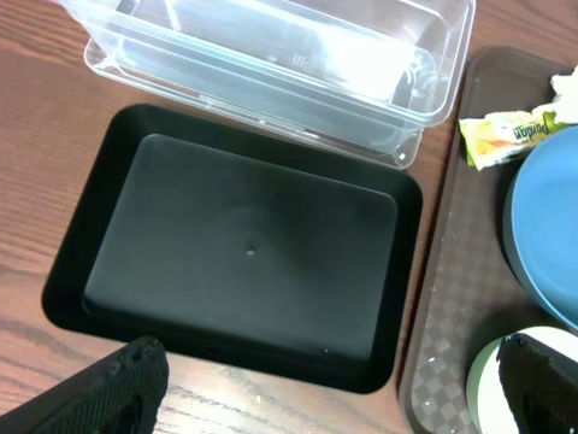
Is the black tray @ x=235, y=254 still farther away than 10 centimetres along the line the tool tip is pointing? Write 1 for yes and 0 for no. 1
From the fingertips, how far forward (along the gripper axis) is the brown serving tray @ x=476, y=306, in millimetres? About 219 millimetres
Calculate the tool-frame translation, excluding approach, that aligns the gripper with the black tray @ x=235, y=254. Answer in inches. Left by 3.3 inches, then down by 4.2 inches
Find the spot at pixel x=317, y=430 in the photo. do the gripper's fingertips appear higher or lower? Higher
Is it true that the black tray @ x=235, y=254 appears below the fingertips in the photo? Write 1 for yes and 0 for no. 0
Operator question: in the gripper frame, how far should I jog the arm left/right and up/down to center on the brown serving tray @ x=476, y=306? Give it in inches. Right by 5.3 inches, then down by 6.4 inches
